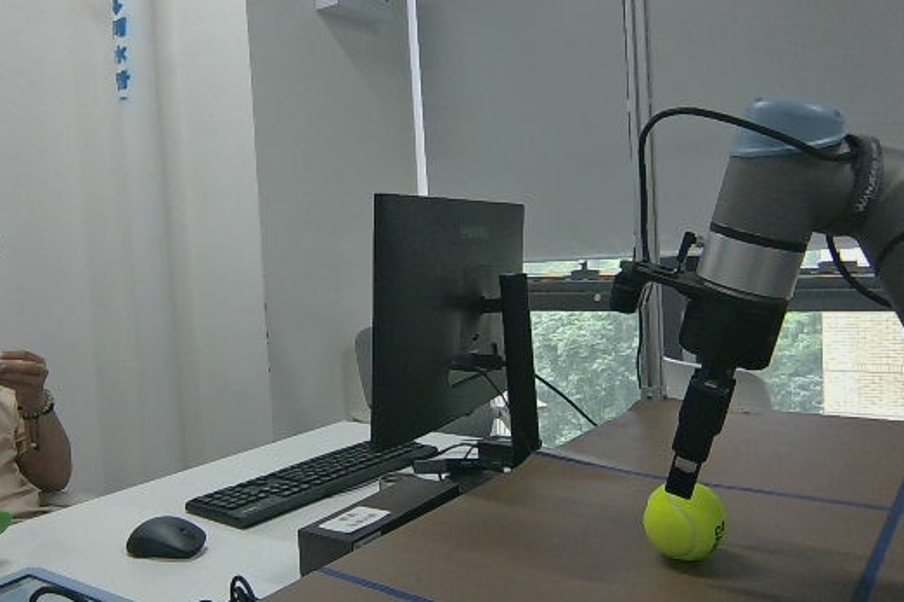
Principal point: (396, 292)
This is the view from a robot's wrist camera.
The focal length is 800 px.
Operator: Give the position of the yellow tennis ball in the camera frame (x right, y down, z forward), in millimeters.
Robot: 240, 199, 673
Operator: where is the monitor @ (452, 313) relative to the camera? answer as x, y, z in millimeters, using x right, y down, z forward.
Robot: 78, 30, 1122
